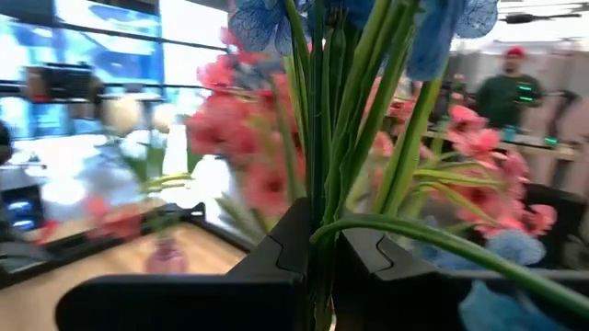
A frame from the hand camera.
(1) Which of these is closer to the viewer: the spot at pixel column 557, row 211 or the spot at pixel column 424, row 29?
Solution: The spot at pixel column 424, row 29
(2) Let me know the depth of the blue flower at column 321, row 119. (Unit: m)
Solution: Approx. 0.089 meters
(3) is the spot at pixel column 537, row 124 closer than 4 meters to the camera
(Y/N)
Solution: Y
